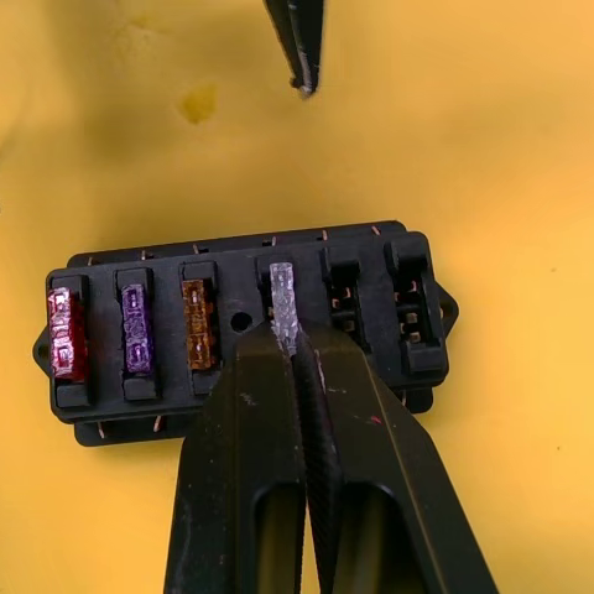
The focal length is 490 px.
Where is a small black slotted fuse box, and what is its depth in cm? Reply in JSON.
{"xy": [147, 321], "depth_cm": 10.6}
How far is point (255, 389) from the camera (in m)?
0.071
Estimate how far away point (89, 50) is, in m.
0.151
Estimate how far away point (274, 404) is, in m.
0.068
